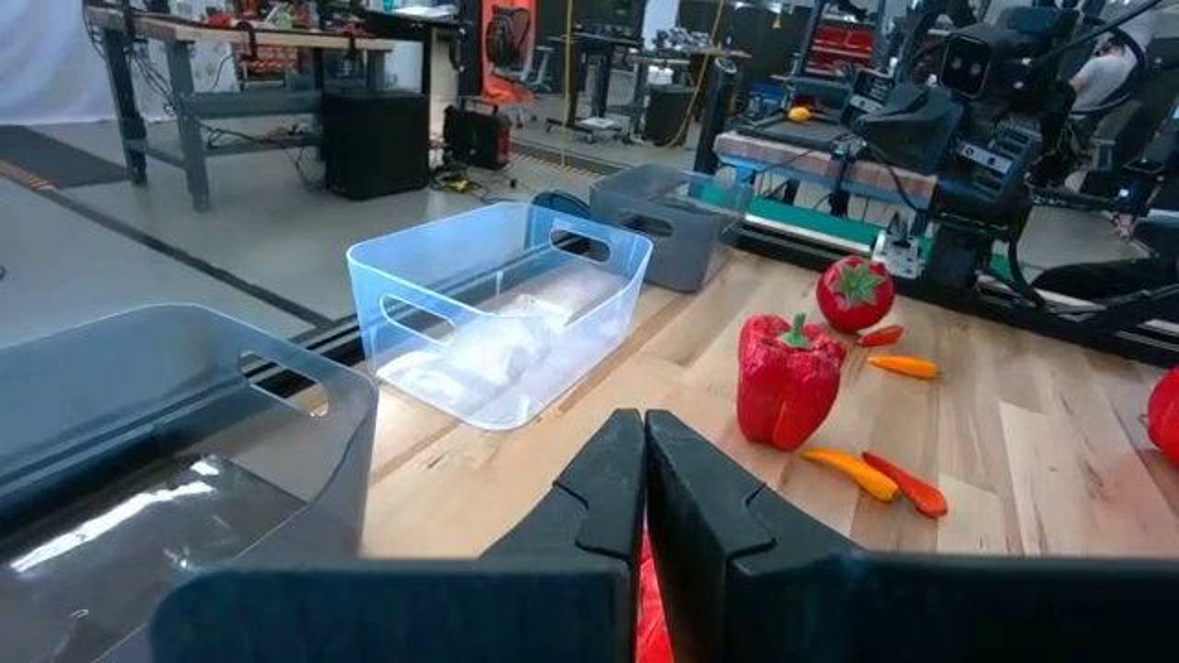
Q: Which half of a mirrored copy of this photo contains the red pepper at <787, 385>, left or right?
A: left
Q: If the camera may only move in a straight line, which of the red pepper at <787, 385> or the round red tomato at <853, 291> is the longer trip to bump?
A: the round red tomato
